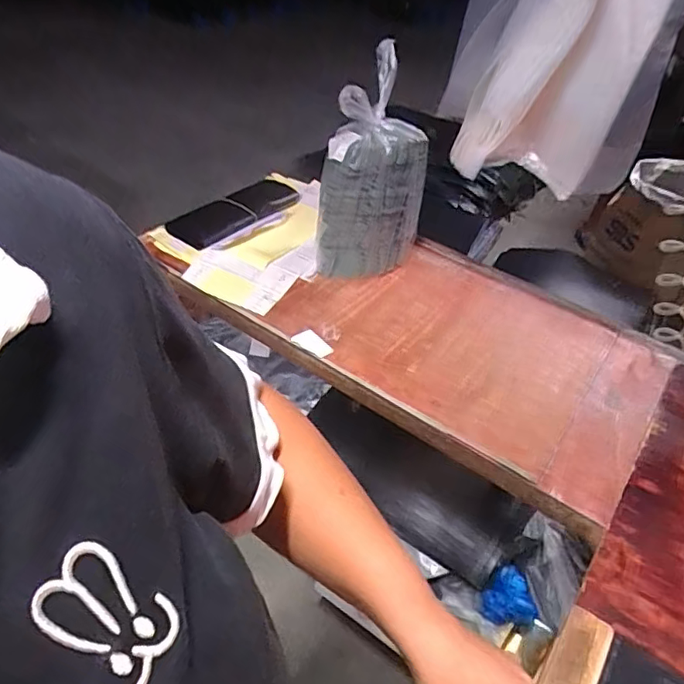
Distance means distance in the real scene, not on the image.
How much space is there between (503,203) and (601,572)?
7.917ft

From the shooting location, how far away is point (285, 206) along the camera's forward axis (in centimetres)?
131.7

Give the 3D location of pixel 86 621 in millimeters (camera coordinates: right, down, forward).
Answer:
(-67, 73, 147)

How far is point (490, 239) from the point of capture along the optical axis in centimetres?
241.8

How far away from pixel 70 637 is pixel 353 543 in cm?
23.5

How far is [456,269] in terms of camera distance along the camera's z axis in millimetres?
1261

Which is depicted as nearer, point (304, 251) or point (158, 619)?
point (158, 619)

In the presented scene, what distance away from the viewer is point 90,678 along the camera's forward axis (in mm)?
144

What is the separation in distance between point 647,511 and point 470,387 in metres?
0.426

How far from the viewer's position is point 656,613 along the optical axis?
0.479 m

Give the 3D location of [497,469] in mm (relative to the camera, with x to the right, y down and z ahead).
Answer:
(232, 189, 833)

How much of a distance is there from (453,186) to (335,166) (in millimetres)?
1640

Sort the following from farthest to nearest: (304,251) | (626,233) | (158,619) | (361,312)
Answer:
(626,233), (304,251), (361,312), (158,619)

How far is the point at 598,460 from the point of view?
2.853ft

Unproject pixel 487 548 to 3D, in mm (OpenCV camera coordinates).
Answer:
(319, 450, 1223)

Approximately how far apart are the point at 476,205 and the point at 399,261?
5.837 ft

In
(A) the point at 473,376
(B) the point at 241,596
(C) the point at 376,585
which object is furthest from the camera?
(A) the point at 473,376

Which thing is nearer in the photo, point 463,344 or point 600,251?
point 463,344

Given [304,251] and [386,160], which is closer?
[386,160]

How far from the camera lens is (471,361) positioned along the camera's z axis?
3.326 ft

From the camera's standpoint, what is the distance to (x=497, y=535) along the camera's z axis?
1.224m

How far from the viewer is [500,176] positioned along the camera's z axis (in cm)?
247.8

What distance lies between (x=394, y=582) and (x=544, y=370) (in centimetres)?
73.9
